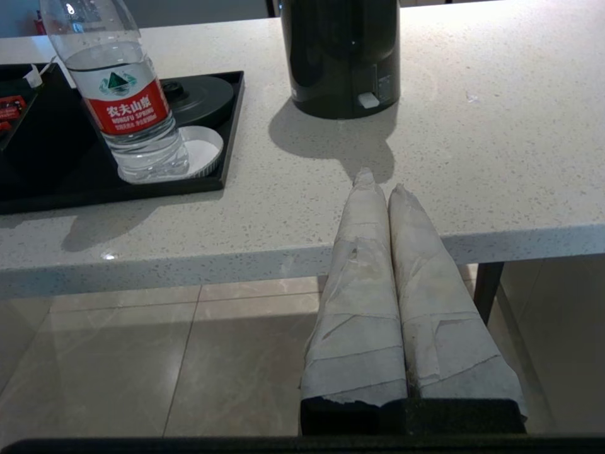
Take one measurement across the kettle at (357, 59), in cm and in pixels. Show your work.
Actual size ≈ 11.4 cm
Edge pixels: (287, 60), (399, 59)
Size in pixels = √((399 - 287)² + (60 - 59)²) = 112 px
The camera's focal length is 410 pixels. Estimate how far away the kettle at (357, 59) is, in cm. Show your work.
Distance from the camera = focal length · actual size / size in pixels = 410 · 11.4 / 112 = 41.7 cm
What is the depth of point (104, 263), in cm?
30.2
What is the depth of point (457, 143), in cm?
37.6
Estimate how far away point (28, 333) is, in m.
1.252
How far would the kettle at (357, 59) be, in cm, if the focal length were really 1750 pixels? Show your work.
Distance from the camera = focal length · actual size / size in pixels = 1750 · 11.4 / 112 = 178.1 cm
